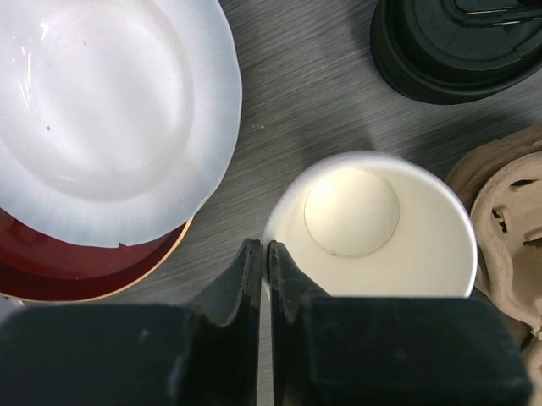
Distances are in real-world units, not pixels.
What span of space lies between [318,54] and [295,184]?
130 mm

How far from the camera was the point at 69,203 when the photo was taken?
23.5 cm

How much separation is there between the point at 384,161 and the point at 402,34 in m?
0.071

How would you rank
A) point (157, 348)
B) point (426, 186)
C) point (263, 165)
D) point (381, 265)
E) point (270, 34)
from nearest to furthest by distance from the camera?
1. point (157, 348)
2. point (426, 186)
3. point (381, 265)
4. point (270, 34)
5. point (263, 165)

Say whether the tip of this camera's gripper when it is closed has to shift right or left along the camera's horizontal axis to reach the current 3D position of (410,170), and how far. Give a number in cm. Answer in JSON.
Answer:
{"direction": "right", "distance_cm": 6.0}

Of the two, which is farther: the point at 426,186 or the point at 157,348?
the point at 426,186

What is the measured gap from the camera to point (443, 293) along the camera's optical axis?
0.150 meters

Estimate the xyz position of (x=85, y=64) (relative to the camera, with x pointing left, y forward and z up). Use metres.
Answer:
(0.130, 0.231, 0.098)

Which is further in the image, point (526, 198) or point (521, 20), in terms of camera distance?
point (526, 198)

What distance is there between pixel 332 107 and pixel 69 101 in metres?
0.190

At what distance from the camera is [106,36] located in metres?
0.223

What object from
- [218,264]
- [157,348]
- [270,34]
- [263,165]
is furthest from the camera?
[218,264]

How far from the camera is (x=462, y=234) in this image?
0.452 ft

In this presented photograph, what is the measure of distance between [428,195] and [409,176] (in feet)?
0.041

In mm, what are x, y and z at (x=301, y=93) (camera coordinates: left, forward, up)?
(-21, 235, 79)

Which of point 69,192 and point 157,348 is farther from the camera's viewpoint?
point 69,192

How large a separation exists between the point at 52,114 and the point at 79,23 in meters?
0.068

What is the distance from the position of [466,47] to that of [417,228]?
88mm

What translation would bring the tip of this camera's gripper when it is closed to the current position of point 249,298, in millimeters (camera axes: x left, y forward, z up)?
(2, -65, -6)

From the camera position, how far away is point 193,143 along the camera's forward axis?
8.48 inches

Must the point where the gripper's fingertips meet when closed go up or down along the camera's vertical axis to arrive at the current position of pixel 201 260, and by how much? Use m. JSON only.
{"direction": "down", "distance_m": 0.030}

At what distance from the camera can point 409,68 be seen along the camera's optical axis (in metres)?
0.168

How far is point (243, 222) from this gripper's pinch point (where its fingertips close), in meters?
0.120

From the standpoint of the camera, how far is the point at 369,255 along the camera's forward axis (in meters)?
0.196

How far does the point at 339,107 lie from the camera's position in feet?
0.769

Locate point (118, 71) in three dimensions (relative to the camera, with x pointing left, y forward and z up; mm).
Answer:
(107, 230, 93)

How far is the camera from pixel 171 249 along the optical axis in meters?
0.251
